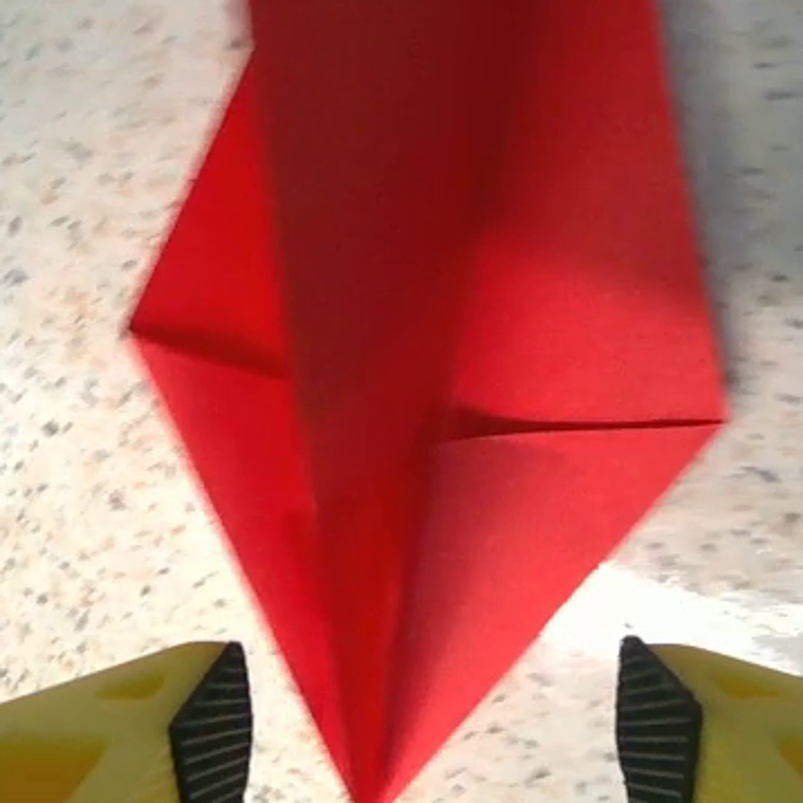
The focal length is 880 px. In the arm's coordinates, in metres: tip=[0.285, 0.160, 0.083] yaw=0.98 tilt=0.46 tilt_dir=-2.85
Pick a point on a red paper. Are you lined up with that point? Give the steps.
Red paper: pixel (422, 326)
Spot straight below the gripper: (575, 485)
Error right in the image ≈ -0.024 m
Error up in the image ≈ 0.030 m
Image right, in the arm's axes = (cos(yaw), sin(yaw)) = (cos(0.98), sin(0.98)) = (0.557, 0.830)
Image up, in the arm's axes = (-sin(yaw), cos(yaw)) = (-0.830, 0.557)
Move = error right × image right + error up × image up = -0.024 × (0.557, 0.830) + 0.030 × (-0.830, 0.557) = (-0.038, -0.003) m
Goal = tip + move = (0.285, 0.160) + (-0.038, -0.003) = (0.247, 0.157) m
Distance to move = √((-0.038)² + (-0.003)²) = 0.038 m
Lined up (within 0.02 m)? 0.038 ≥ 0.02, so no
